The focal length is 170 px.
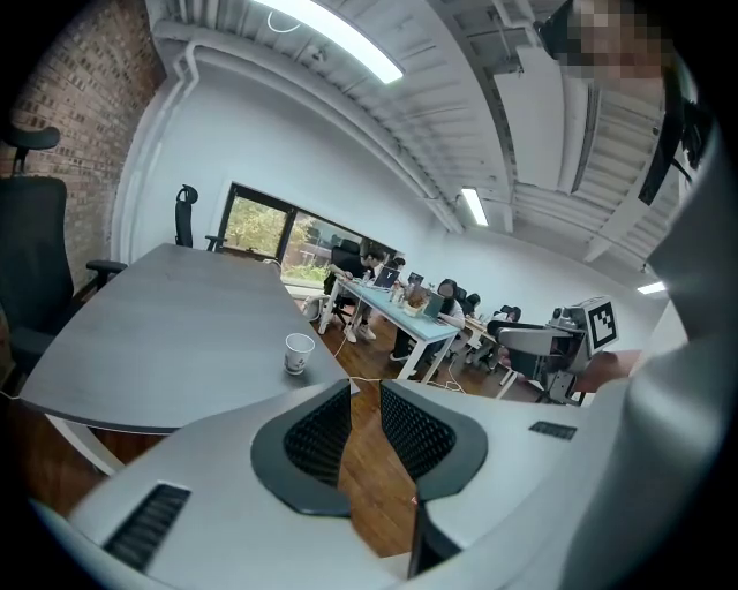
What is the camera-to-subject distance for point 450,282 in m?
1.72

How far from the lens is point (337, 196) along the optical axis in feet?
8.16

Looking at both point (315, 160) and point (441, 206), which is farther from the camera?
point (441, 206)

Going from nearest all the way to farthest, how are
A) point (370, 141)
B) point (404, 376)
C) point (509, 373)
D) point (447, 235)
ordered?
point (404, 376), point (370, 141), point (509, 373), point (447, 235)

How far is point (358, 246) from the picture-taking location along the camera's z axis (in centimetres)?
259.4

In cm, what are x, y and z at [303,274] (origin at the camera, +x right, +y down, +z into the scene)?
(-106.7, -27.8, 289.4)

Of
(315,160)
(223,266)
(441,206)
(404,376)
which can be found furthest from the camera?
(441,206)

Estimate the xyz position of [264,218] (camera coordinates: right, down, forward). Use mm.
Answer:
(-1401, -1009, 2112)

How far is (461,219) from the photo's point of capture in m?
3.81

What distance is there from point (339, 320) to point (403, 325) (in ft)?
4.94

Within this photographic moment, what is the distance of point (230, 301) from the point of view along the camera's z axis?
0.58m

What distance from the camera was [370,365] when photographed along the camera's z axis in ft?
5.89

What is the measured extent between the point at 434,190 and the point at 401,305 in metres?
2.66

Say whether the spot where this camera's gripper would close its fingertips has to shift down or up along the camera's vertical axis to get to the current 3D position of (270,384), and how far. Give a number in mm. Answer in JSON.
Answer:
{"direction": "down", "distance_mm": 165}

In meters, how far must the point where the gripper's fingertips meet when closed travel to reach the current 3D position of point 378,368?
1.87

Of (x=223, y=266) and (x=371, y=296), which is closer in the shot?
(x=223, y=266)

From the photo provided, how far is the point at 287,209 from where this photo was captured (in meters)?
2.24

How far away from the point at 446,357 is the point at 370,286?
1945 millimetres

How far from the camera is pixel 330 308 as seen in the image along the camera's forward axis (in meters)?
1.92

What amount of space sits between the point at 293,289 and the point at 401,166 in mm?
2487

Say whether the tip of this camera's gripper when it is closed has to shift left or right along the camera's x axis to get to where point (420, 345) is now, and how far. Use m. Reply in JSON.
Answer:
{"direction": "right", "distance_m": 0.363}

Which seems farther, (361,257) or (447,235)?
(447,235)

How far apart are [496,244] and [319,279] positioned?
3929mm

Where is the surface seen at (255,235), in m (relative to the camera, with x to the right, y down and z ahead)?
(-1.543, -0.776, 2.137)

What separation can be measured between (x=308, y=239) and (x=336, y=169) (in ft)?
3.77

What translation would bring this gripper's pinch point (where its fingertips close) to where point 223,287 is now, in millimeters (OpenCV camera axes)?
(-636, -68, 530)

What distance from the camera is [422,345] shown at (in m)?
1.12
